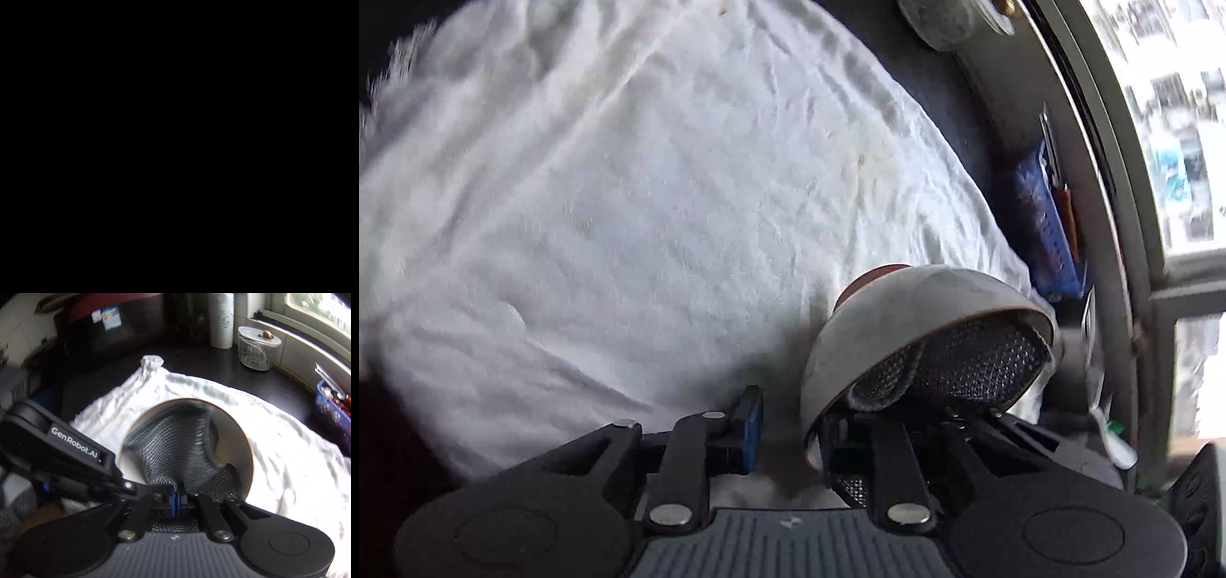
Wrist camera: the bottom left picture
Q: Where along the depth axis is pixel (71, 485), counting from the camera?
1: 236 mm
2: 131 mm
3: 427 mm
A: 2
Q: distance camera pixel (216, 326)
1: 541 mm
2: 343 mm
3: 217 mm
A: 2
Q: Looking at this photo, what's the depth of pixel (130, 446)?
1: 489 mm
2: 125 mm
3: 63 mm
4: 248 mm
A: 2
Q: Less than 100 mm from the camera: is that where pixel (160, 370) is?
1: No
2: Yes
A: 1
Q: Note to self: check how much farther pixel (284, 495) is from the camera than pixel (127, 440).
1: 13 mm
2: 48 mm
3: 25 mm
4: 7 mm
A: 3
